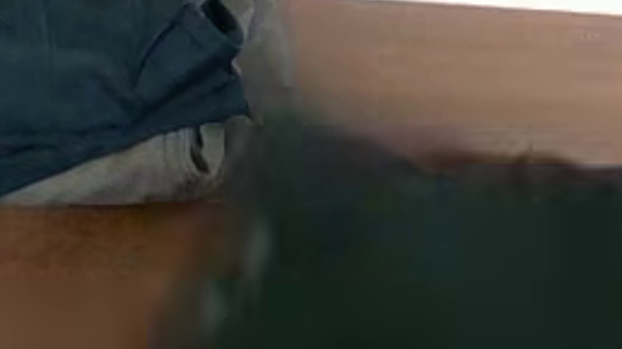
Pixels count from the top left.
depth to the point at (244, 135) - 40.9 cm
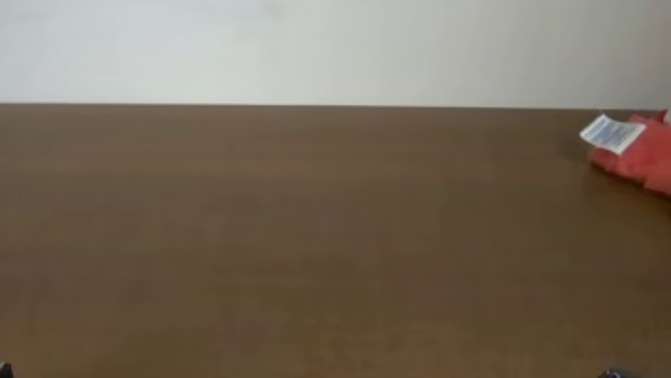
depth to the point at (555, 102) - 62.0 cm
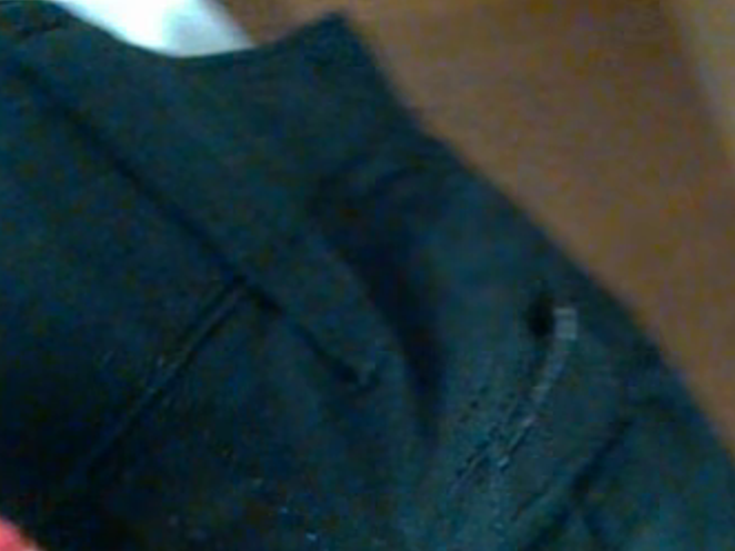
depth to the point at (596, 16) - 36.0 cm
